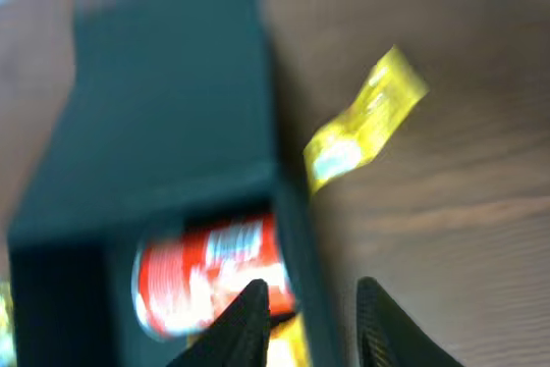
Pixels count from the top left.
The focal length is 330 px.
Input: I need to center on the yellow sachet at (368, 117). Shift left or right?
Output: right
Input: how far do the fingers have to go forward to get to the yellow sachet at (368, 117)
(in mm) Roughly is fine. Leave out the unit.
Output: 171
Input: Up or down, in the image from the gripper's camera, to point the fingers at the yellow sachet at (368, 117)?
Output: up
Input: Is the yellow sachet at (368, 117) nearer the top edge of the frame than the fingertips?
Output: yes
